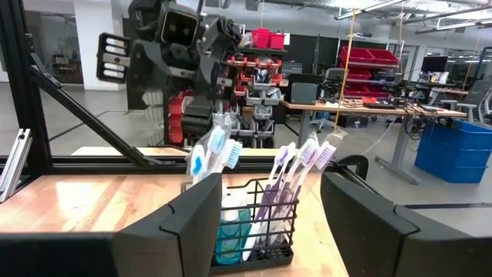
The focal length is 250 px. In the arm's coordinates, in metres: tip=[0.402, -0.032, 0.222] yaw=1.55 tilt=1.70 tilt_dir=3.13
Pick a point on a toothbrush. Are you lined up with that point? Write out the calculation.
Toothbrush: pixel (284, 156)
Where the gripper would land if lowered straight down: below the image
Offset right in the image ≈ 0.050 m
Offset up in the image ≈ 0.265 m
Image right, in the arm's axes = (cos(yaw), sin(yaw)) = (cos(1.55), sin(1.55)) = (0.021, 1.000)
Image up, in the arm's axes = (-sin(yaw), cos(yaw)) = (-1.000, 0.021)
Move = offset right · image right + offset up · image up = 0.050 · (0.021, 1.000) + 0.265 · (-1.000, 0.021) = (-0.264, 0.056) m
Target = tip + move = (0.402, -0.032) + (-0.264, 0.056) = (0.138, 0.024) m
Distance to move = √((-0.264)² + 0.056²) = 0.270 m
Lined up (within 0.02 m)? 0.270 ≥ 0.02, so no
